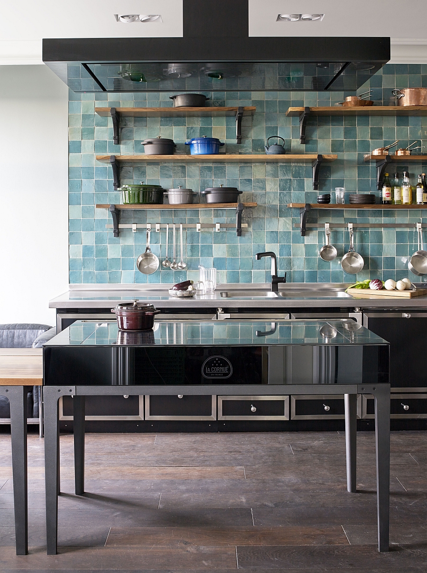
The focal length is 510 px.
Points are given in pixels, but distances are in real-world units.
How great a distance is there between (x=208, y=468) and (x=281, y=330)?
1076 millimetres

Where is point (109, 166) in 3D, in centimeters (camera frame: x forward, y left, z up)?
(409, 83, 96)

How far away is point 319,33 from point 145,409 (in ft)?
9.57

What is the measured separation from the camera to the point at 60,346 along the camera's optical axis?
1.94m

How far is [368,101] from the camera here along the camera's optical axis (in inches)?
155

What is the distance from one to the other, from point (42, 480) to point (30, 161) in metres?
2.56

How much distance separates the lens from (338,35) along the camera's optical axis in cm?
370

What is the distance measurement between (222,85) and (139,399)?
81.1 inches

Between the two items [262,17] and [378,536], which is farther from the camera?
[262,17]

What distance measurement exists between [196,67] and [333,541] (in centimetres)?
204

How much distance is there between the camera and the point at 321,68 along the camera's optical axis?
2115mm

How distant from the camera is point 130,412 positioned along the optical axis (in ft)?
11.2

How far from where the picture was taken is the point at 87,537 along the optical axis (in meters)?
2.16

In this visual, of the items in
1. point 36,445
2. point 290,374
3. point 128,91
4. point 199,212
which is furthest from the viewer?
point 199,212

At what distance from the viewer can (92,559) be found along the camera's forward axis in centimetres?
200

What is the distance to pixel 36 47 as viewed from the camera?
3.90 m

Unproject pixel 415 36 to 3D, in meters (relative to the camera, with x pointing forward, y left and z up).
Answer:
(3.82, -1.51, 1.87)

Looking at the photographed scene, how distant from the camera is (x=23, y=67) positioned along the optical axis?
4.09 metres

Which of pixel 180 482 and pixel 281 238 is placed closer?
pixel 180 482

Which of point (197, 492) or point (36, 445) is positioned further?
point (36, 445)

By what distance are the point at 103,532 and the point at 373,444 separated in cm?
180

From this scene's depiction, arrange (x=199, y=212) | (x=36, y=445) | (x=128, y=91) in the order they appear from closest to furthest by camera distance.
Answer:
(x=128, y=91), (x=36, y=445), (x=199, y=212)

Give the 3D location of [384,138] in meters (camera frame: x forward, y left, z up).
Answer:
(4.12, -1.37, 1.19)
